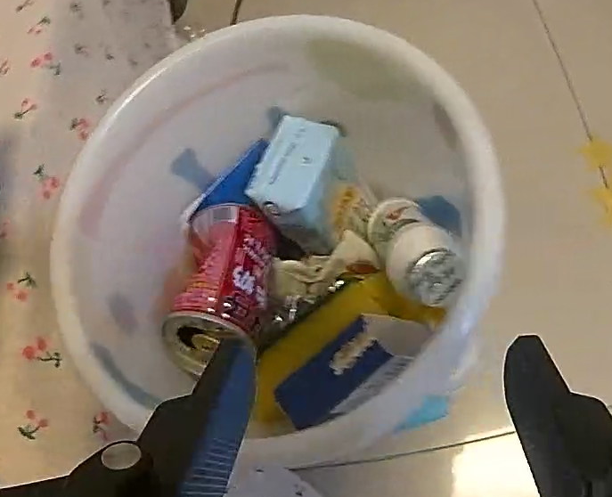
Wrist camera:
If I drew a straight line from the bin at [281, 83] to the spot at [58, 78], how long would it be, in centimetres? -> 12.1
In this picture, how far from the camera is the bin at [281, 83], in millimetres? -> 264
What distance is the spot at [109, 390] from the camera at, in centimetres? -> 19.4
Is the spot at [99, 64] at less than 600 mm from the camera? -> Yes.
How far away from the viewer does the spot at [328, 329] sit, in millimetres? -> 259
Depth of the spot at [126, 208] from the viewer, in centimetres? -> 26.1
